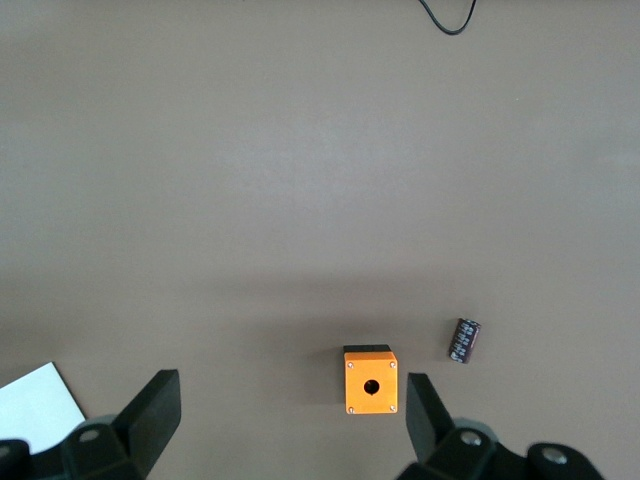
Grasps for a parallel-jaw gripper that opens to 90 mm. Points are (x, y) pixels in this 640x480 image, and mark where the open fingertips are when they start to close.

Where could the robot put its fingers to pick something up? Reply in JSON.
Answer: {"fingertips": [[443, 333], [480, 344]]}

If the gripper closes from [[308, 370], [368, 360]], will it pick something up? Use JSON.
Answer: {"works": false, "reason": "finger_hits_object"}

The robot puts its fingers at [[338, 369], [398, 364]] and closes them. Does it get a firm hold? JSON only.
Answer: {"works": true}

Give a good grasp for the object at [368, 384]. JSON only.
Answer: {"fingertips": [[338, 377], [399, 376]]}

